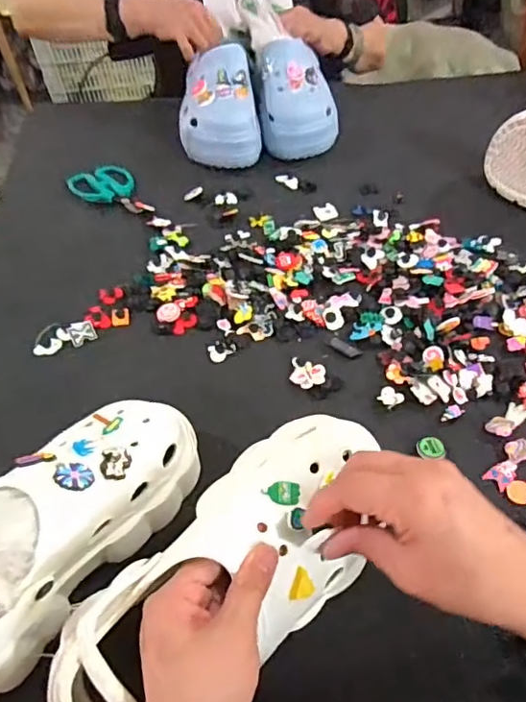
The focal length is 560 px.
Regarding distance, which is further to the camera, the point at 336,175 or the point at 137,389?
the point at 336,175

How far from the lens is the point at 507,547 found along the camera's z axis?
0.857 feet

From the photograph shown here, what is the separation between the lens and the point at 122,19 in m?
0.94

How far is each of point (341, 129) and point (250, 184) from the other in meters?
0.18

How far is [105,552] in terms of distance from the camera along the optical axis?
0.42 meters

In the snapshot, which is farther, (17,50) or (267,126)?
(17,50)

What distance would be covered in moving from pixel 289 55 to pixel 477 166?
1.025ft

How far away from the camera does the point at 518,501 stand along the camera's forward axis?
451 mm

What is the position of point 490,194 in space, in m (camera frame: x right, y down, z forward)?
(0.313, -0.209, 0.770)

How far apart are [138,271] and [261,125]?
12.70 inches

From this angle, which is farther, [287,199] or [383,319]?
[287,199]

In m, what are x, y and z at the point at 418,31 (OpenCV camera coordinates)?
(0.375, -0.741, 1.401)

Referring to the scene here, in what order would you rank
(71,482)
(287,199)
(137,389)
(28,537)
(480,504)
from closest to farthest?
1. (480,504)
2. (28,537)
3. (71,482)
4. (137,389)
5. (287,199)

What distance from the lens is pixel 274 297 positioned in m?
0.65

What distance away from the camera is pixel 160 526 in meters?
0.46

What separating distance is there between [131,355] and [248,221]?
10.09 inches

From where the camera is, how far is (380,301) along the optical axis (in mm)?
639

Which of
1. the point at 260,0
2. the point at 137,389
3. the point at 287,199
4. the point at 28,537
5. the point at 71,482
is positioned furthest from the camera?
the point at 260,0

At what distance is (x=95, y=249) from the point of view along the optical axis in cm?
73.9

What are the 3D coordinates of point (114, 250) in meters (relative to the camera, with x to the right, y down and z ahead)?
(-0.178, -0.118, 0.736)

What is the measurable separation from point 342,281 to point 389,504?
41.7 cm

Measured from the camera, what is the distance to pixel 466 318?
61.0 centimetres

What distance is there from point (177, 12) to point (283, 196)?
33.4 centimetres
